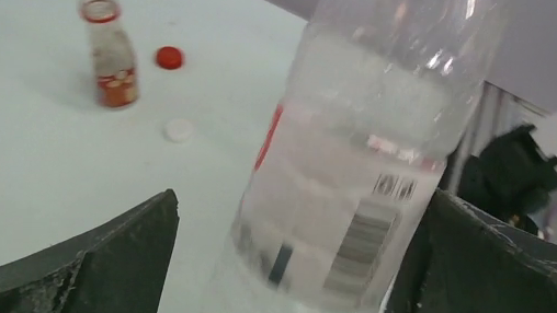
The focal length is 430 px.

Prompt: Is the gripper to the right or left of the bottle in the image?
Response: Left

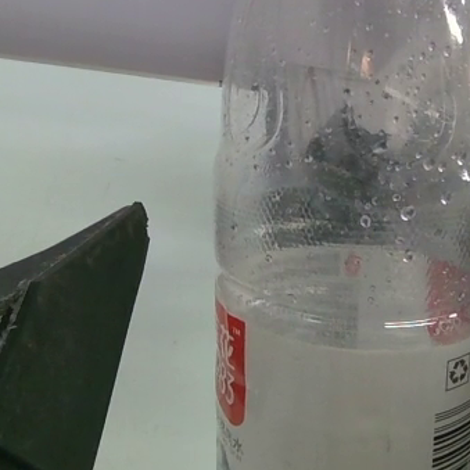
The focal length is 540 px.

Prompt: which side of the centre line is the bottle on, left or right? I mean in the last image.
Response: Right

